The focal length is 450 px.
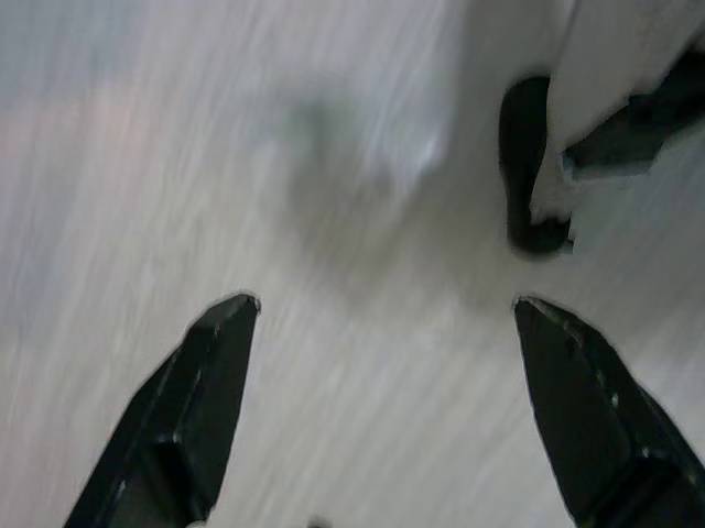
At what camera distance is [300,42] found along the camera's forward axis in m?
0.473

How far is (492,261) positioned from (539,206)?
0.254 ft

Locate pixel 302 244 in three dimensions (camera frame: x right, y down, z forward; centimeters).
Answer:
(-5.9, -1.9, 50.2)

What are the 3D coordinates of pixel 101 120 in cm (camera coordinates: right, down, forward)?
(-29.9, -16.8, 52.6)

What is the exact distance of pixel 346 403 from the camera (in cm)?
51.9

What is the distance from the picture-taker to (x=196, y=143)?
1.660 ft

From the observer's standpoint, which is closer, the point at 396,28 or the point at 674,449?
the point at 674,449

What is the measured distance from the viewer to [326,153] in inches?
19.03

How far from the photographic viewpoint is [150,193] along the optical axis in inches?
20.64

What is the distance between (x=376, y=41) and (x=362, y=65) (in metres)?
0.027

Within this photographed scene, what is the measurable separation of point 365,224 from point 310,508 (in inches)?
14.08

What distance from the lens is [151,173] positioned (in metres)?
0.521

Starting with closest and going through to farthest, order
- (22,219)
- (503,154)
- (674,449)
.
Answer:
1. (674,449)
2. (503,154)
3. (22,219)

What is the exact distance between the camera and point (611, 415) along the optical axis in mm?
71

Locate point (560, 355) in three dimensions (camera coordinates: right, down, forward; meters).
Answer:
(0.040, 0.019, 0.088)

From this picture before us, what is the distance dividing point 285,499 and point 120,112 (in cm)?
50.7

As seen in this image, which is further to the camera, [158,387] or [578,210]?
[578,210]

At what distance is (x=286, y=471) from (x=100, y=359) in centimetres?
27.6

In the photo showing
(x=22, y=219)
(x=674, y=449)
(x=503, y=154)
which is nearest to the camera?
(x=674, y=449)

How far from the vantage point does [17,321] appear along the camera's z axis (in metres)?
0.581

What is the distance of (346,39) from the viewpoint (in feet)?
1.524

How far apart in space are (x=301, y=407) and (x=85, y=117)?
1.413 feet

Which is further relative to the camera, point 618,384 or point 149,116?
point 149,116
